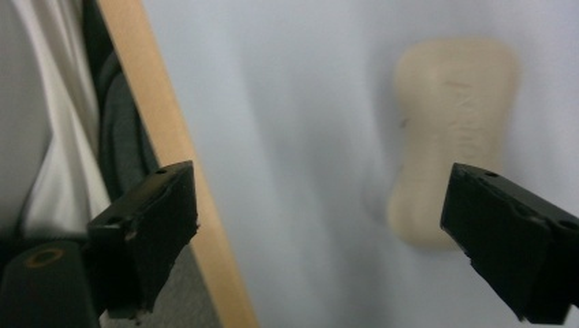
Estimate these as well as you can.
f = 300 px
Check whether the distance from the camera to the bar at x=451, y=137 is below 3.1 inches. no
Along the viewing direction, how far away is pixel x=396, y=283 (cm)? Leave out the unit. 16
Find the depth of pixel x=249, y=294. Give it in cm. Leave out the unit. 17
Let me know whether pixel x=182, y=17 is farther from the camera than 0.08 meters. yes
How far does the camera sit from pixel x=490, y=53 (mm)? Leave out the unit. 116
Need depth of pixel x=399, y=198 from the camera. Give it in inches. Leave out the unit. 5
